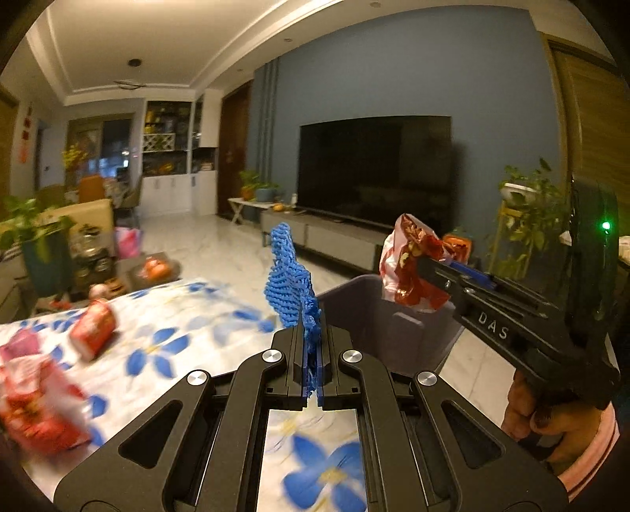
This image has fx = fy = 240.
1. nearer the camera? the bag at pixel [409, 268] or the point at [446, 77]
the bag at pixel [409, 268]
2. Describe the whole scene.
In a living room with a pale, shiny floor, one black gripper holds a blue textured item in the foreground while a hand-held gripper on the right holds a red and white wrapper by a dark bin. A surface covered with a white cloth printed with blue flowers has a red can and a red package on it. Behind are a large television on a low cabinet, several potted plants, and a dining area with shelves further back.
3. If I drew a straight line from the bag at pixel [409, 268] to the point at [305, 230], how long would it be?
72.1 inches
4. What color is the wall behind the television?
The wall behind the television is blue-gray.
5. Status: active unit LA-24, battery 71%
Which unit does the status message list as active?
The active unit is LA-24.
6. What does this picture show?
It shows a gripper holding a blue knitted-looking item above a flower-patterned tablecloth in a living room, with a second gripper holding a crumpled red and white wrapper near a bin.
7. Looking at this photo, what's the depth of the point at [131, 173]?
138.8 inches
